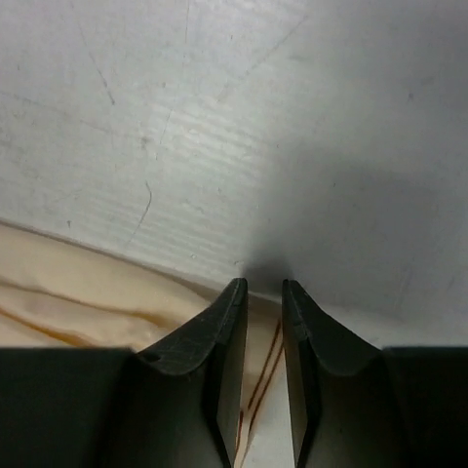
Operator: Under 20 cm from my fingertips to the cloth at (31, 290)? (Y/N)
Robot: Y
